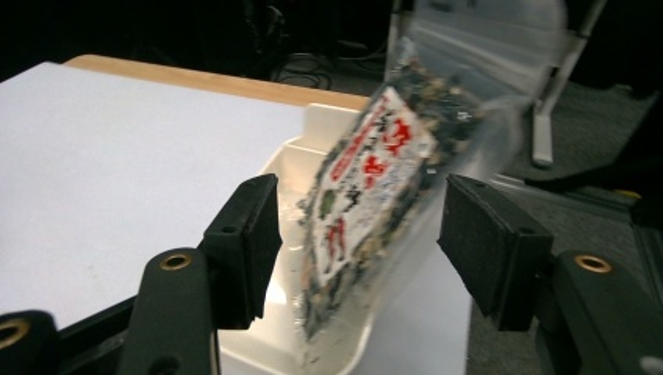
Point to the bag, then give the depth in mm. (368, 211), 211mm
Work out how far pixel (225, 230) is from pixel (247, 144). Approximately 383mm
